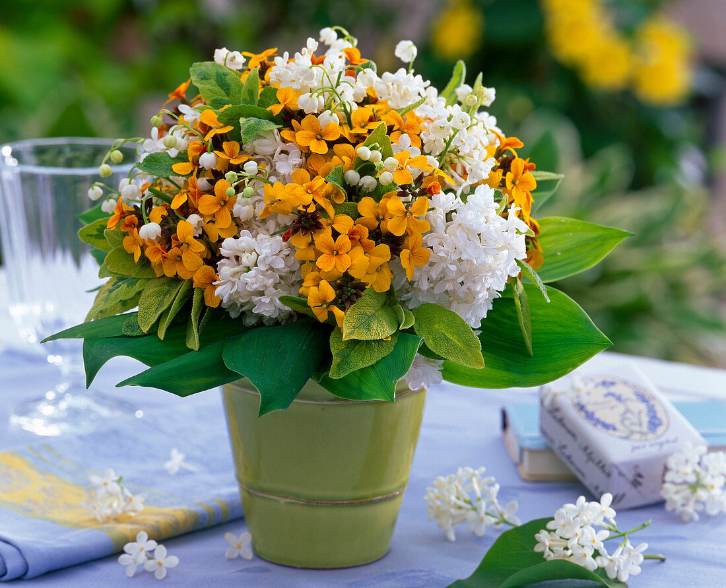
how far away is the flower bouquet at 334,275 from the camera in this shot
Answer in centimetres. In this image, the depth of the flower bouquet at 334,275 is roughly 57.7 cm.
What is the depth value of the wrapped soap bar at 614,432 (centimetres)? The z-distance from the camera to the wrapped soap bar at 614,432 is 72.8 cm.
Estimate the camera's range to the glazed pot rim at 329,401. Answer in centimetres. The depth of the glazed pot rim at 329,401 is 61.9 cm.
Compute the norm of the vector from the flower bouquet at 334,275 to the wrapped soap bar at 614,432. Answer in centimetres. Measured point to point, the flower bouquet at 334,275 and the wrapped soap bar at 614,432 are 24.8 cm apart.
